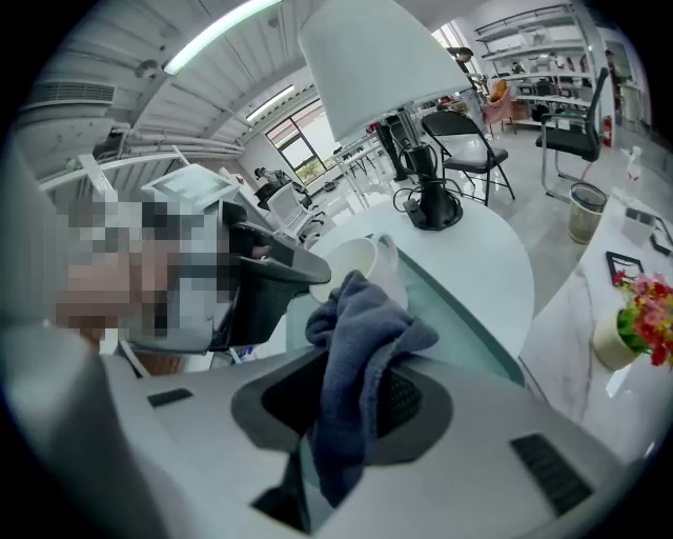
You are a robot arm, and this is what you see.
Question: Where in the image can you see the blue cloth?
Answer: (358, 338)

